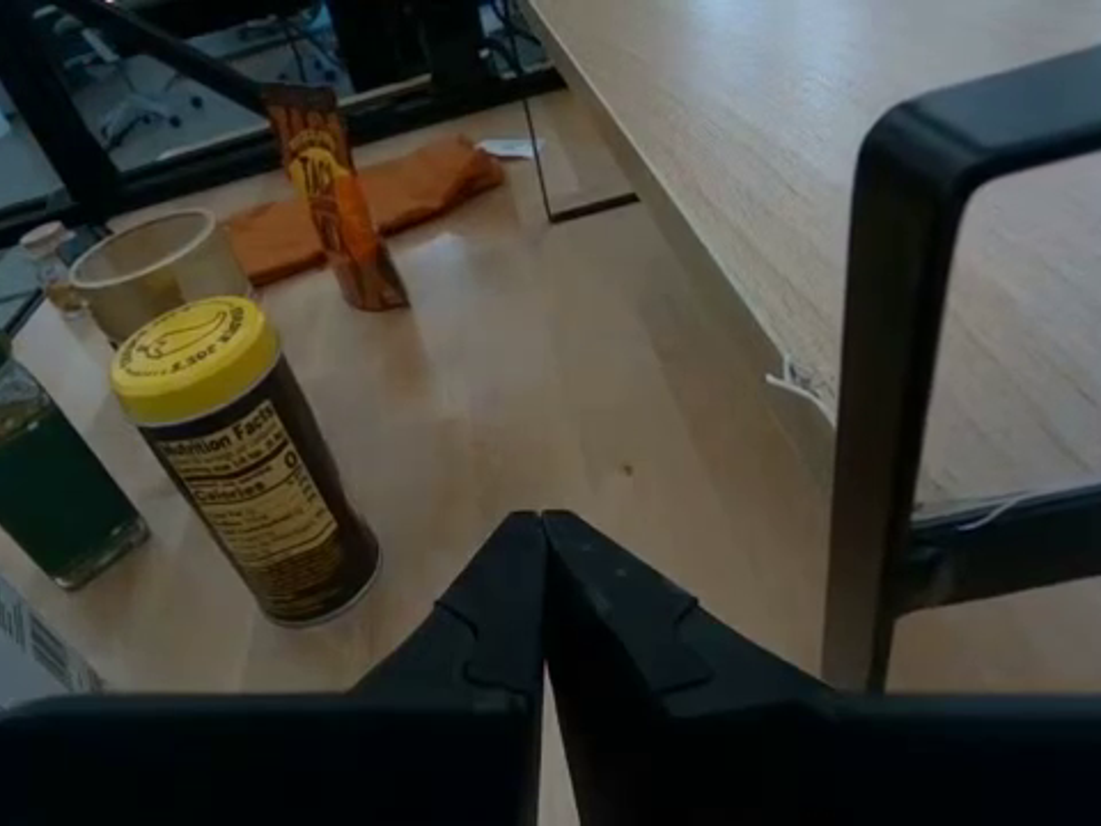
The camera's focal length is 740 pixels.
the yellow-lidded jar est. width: 46 mm.
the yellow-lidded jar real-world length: 116 mm.
